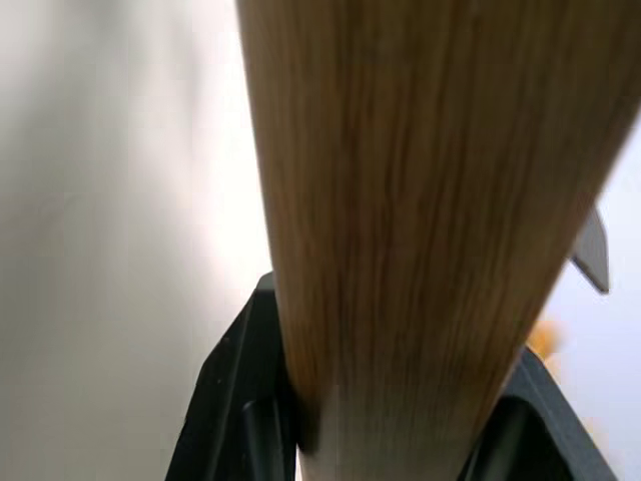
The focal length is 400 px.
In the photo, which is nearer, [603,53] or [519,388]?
[603,53]

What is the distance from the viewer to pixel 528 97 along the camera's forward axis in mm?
37

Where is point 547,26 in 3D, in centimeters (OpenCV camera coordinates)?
(2.0, -1.8, 3.4)

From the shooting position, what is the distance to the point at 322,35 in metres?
0.037

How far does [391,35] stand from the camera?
3.6cm

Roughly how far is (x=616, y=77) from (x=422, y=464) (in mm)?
58

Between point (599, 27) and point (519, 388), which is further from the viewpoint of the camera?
point (519, 388)

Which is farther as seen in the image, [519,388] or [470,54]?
[519,388]

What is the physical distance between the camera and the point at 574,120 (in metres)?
0.038

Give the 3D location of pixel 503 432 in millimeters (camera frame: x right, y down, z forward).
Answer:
(28, 29, 58)

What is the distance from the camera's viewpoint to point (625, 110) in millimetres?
37

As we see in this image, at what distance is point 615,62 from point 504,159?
0.039 ft

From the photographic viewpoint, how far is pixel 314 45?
0.122ft

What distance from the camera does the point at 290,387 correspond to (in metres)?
0.061

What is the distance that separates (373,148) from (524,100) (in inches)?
0.58

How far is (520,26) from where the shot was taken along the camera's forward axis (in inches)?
1.34

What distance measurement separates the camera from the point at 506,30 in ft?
0.112

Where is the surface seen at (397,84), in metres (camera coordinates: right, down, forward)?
(0.008, -0.015, 0.037)

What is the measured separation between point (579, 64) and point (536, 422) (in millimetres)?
47
